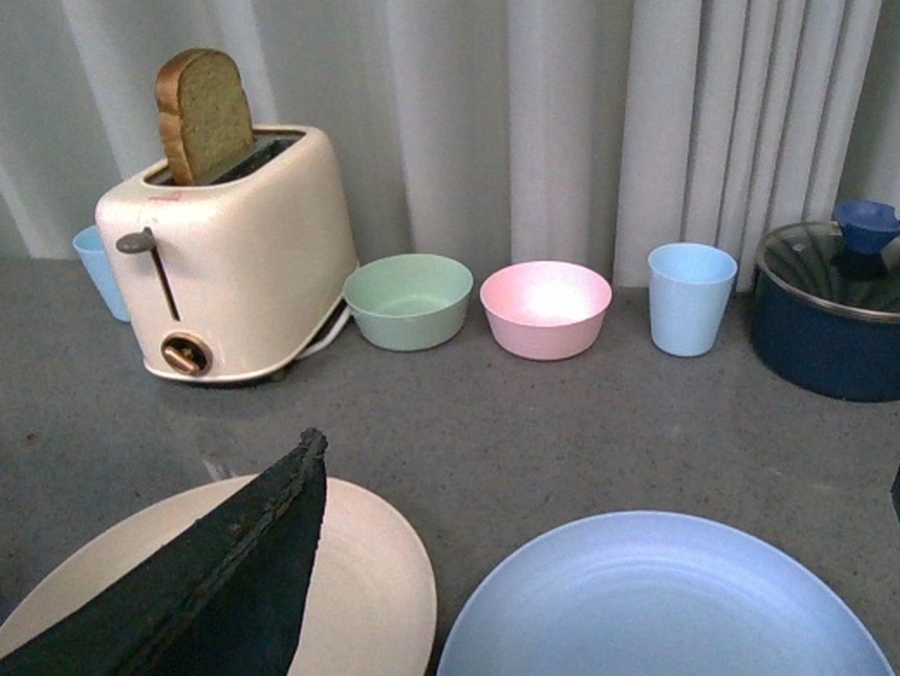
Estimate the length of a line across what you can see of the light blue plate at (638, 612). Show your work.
True span ≈ 20.8 cm
Edge pixels: (462, 613), (852, 613)
Span in pixels = 852 - 462 = 390 px
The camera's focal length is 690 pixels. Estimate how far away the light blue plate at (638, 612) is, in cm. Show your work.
Distance = focal length × true span / span in pixels = 690 × 20.8 / 390 = 36.8 cm
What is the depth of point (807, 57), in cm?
59.2
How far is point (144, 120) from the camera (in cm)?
66.8
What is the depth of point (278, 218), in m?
0.553
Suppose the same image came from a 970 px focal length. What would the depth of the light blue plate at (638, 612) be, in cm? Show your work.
Distance = focal length × true span / span in pixels = 970 × 20.8 / 390 = 51.7 cm
